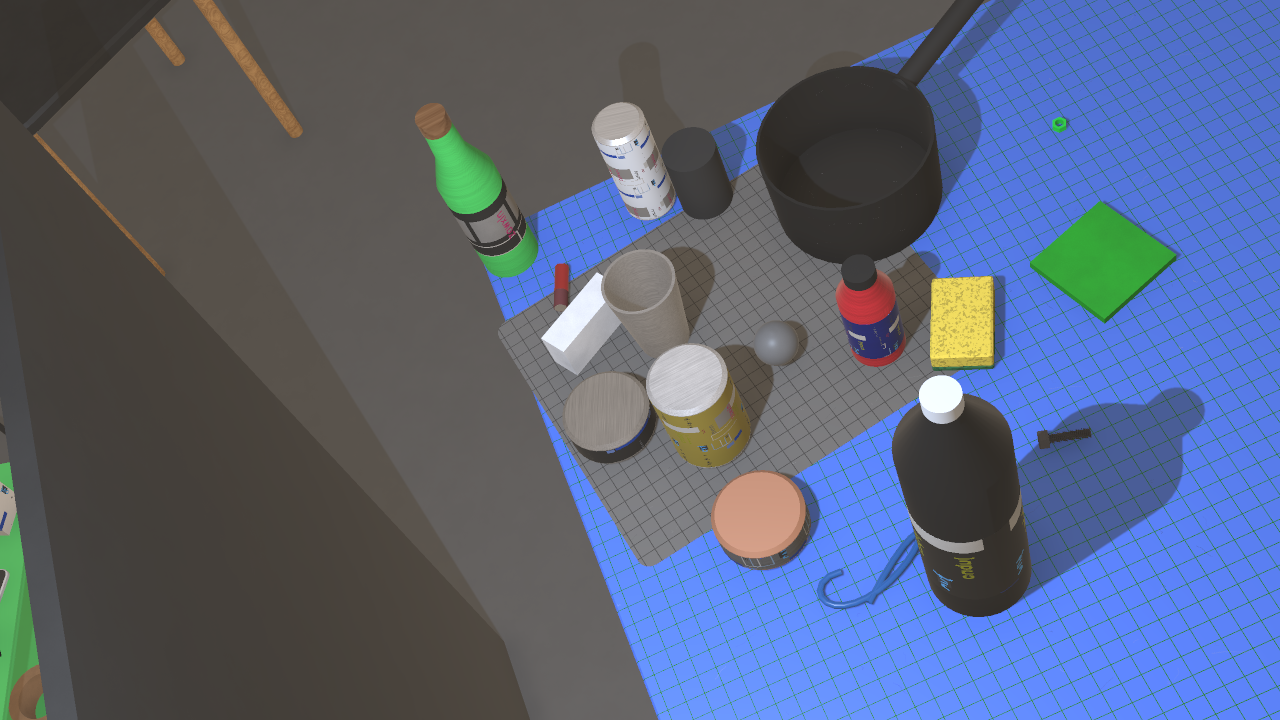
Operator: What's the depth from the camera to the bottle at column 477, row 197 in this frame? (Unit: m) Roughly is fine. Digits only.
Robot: 1.6
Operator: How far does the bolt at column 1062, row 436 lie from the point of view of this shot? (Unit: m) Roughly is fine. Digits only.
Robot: 1.4
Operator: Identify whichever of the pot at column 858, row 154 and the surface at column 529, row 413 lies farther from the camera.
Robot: surface at column 529, row 413
